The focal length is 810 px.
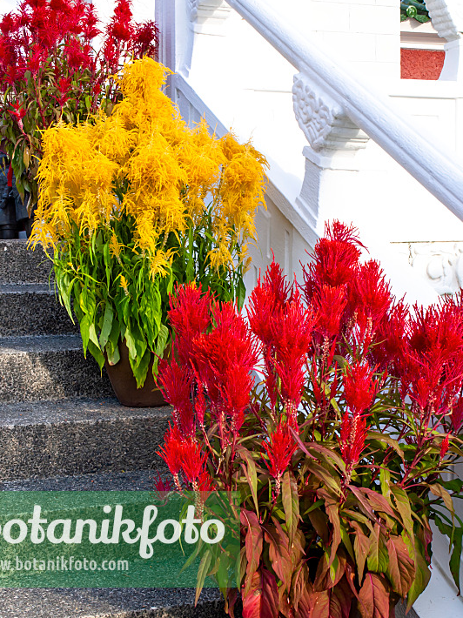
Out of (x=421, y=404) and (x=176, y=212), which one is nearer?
(x=421, y=404)

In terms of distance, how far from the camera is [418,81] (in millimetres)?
3204

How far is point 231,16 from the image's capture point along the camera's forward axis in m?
3.35

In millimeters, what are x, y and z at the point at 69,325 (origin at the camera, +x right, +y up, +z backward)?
(-623, -65, -3091)

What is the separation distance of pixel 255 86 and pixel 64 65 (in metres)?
0.86

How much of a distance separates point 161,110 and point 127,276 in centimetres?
51

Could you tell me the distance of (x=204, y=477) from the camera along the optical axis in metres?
1.45

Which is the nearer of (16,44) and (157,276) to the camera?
(157,276)

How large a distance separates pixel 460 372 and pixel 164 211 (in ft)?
3.50

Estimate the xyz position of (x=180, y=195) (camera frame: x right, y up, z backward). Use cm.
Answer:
(-15, 34, -247)

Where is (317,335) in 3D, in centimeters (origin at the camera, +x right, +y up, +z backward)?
(18, -5, -166)

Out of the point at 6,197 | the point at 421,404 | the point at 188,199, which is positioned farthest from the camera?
the point at 6,197

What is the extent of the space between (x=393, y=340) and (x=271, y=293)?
0.26 m

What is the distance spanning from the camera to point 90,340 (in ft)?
8.26

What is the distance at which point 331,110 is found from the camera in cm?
226

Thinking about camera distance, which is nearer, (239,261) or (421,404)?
(421,404)

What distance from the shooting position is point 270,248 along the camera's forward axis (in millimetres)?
2712

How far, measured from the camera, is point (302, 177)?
272 centimetres

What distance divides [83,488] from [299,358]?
1067 mm

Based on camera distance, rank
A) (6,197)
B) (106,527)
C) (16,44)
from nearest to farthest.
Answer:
1. (106,527)
2. (16,44)
3. (6,197)

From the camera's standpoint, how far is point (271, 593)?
153 cm

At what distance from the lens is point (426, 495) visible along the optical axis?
5.73ft

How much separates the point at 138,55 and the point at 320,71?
1.54 m
